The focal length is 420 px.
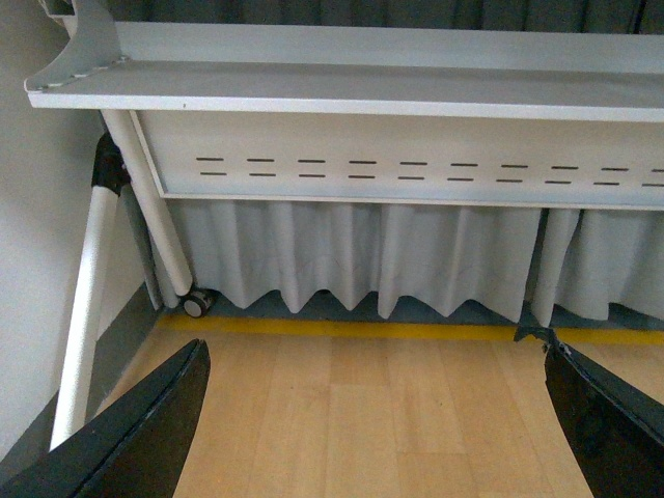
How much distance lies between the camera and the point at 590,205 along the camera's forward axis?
0.776 m

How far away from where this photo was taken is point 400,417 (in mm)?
747

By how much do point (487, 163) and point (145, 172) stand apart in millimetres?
609

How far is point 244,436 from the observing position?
0.707 meters

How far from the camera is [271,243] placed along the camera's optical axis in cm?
89.3

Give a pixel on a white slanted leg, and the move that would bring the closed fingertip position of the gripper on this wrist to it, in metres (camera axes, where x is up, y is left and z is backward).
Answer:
[87, 300], offset (-0.047, 0.376, -0.516)

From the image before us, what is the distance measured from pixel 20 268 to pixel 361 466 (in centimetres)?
63.5

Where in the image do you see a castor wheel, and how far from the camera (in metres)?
(195,303), 0.928 metres

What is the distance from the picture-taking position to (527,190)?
0.767 meters

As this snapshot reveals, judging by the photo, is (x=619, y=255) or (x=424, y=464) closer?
(x=424, y=464)

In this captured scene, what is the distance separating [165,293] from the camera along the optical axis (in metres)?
0.931

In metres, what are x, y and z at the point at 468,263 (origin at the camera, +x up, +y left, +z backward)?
(-0.018, -0.300, -0.907)

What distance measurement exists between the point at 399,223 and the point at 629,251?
50.1 centimetres

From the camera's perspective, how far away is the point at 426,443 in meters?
0.701

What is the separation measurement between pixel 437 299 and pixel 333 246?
0.864 ft

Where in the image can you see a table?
(342, 89)

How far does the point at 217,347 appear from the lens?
865mm

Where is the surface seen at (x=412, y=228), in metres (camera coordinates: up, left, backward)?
(0.054, -0.166, -0.855)

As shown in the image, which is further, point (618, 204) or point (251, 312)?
point (251, 312)
